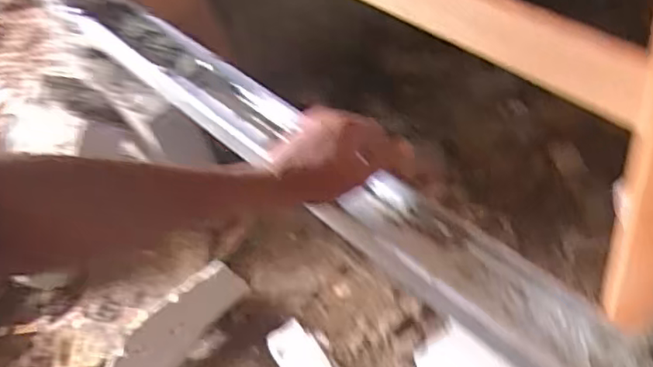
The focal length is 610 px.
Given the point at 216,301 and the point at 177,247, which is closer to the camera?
the point at 216,301

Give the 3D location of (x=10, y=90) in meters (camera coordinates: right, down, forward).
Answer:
(-0.604, -0.187, 1.378)

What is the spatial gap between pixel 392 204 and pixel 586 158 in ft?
1.764

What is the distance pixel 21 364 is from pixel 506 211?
744mm

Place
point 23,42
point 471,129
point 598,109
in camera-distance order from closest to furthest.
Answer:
point 598,109 < point 471,129 < point 23,42

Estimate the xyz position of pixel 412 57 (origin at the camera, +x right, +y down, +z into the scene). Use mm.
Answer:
(153, -219, 1057)

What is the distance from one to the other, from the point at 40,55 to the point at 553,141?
3.467 feet

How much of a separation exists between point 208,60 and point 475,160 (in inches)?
20.04

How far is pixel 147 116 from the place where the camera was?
3.020 feet

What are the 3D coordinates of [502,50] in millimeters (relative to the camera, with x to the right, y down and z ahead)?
(152, -115, 504)

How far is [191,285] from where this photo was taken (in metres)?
0.878

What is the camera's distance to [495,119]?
106.5 centimetres

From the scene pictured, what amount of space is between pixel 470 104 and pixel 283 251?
1.357 feet

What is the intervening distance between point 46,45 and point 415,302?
99.2cm

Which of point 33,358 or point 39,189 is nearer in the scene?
point 39,189

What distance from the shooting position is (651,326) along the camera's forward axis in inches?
15.72

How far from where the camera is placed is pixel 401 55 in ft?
3.457

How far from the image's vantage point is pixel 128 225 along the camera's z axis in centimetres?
52.1

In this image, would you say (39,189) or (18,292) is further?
(18,292)

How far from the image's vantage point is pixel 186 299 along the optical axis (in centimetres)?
87.4

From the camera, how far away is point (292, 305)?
93.8cm

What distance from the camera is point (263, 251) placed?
98.4 centimetres

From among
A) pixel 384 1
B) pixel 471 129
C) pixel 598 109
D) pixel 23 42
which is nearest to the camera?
pixel 598 109
